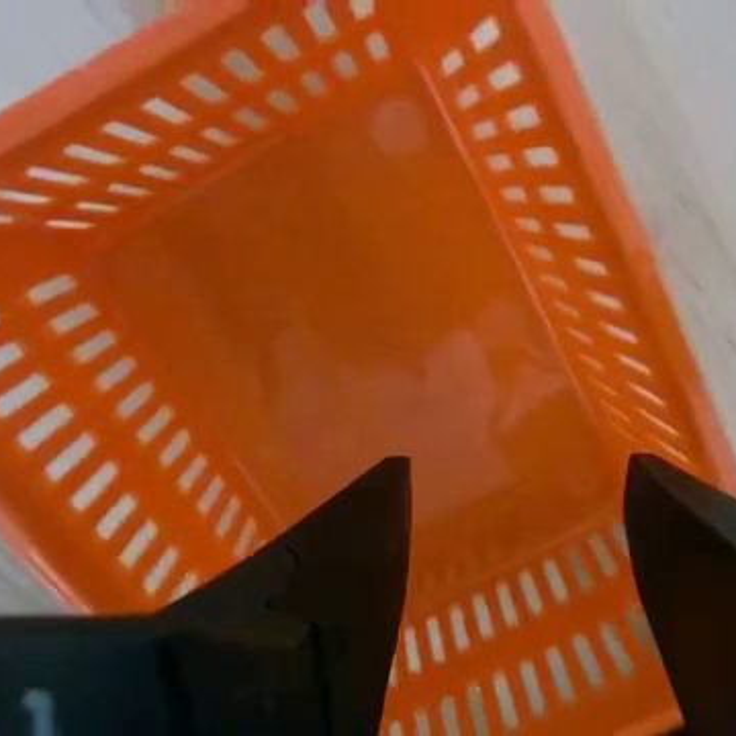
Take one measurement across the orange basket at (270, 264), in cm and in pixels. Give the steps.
Physical size ≈ 11.7 cm
Edges: (11, 541), (654, 272)
Size in pixels = √((654 − 11)² + (541 − 272)²) = 697 px
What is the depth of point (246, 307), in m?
0.162
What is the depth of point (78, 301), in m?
0.148
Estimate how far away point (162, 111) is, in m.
0.110
